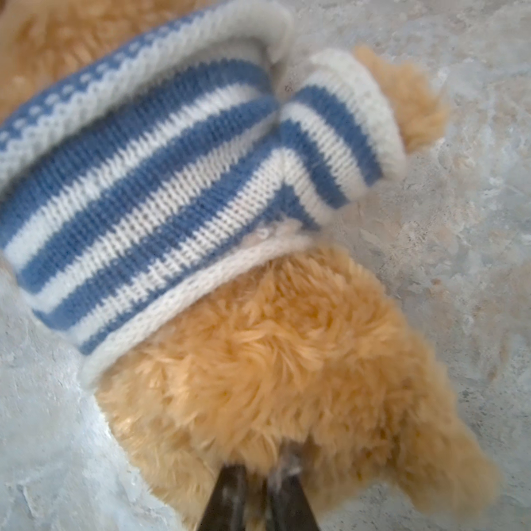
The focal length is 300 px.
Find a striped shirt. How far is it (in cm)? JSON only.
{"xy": [152, 178], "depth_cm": 7.2}
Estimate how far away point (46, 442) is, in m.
0.175
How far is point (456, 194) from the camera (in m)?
0.189
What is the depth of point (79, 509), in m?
0.166
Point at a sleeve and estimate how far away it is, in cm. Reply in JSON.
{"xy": [341, 140], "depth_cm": 8.5}
